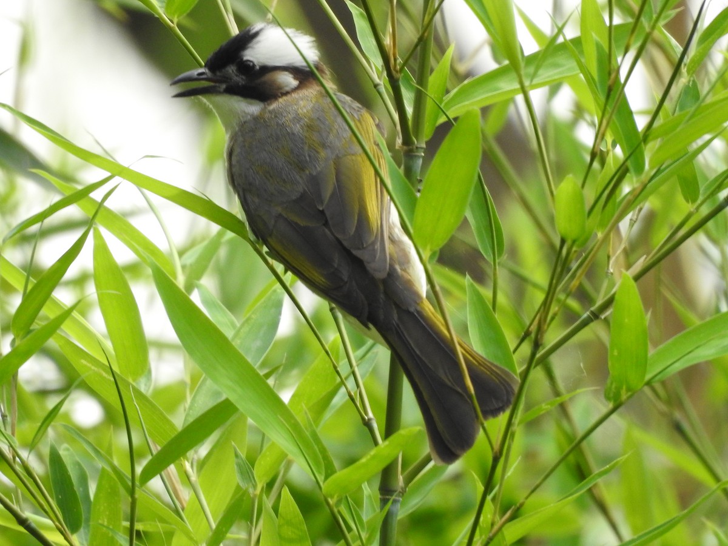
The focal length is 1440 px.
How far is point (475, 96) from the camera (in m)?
0.493
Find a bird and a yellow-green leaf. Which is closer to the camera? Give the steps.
Bird: at (338, 219), depth ~ 60.9 cm
Yellow-green leaf: at (119, 312), depth ~ 48.6 cm
Compare the depths: 48.6 < 60.9
Answer: yellow-green leaf
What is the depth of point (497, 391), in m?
0.513
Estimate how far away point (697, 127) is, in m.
0.421
